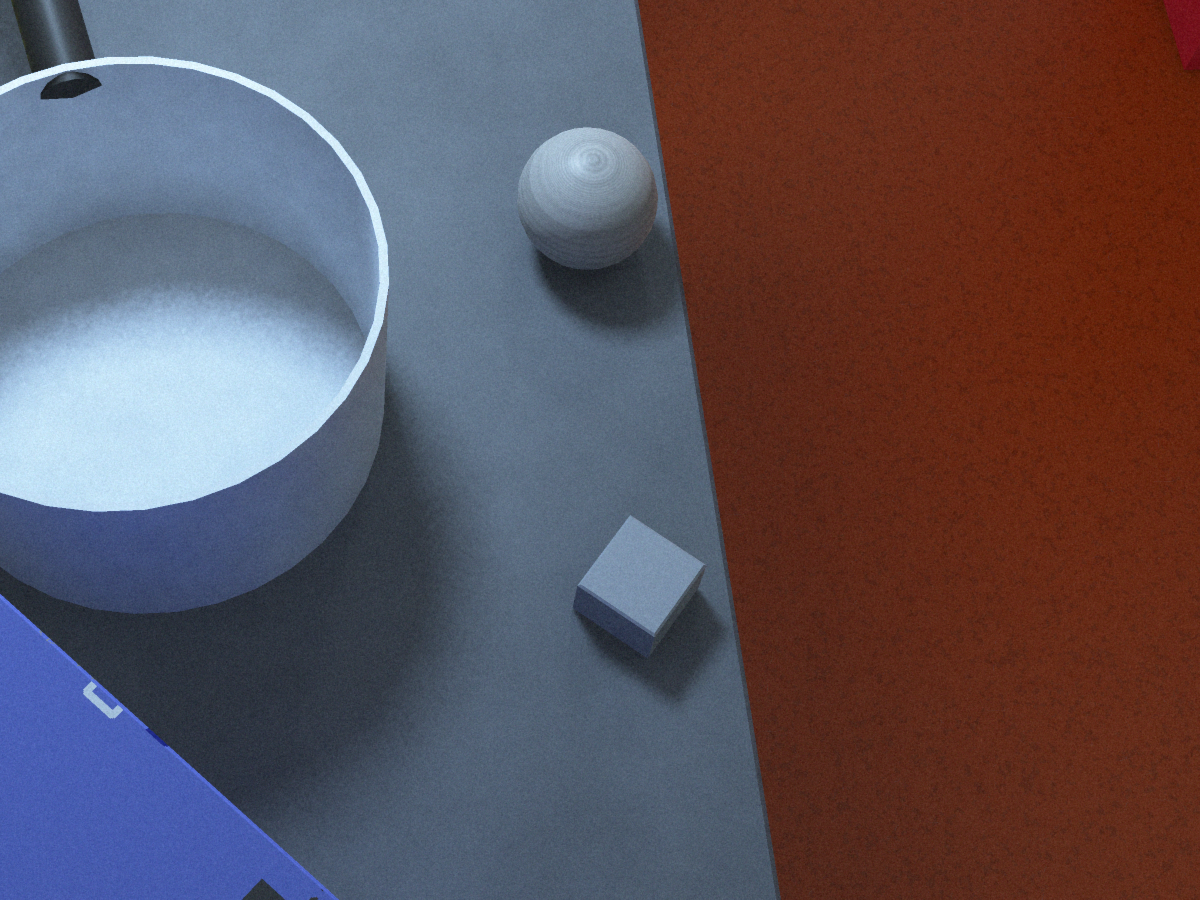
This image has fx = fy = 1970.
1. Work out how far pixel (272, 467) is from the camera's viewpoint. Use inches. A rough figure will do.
I'd estimate 24 in.
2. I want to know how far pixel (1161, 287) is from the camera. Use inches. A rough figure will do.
Looks like 70 in.
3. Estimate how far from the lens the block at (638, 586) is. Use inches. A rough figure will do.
About 27 in from the camera.
